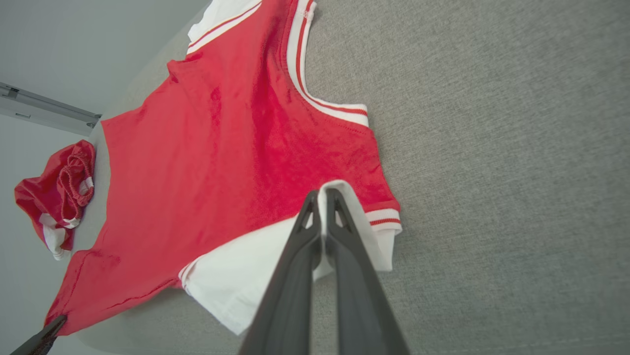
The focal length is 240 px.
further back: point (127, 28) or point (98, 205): point (127, 28)
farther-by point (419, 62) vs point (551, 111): 4.0 cm
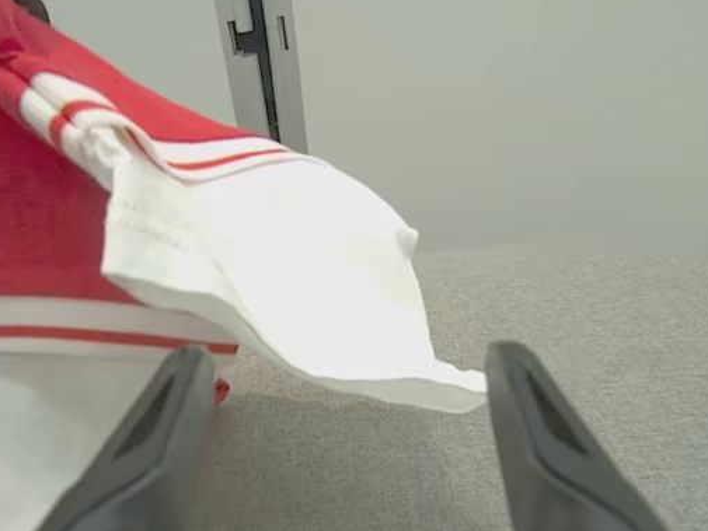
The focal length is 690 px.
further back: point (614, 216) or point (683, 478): point (614, 216)
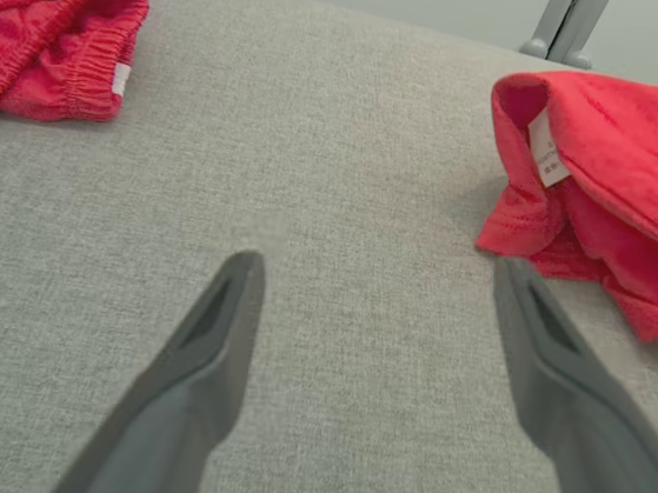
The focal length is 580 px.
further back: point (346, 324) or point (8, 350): point (346, 324)
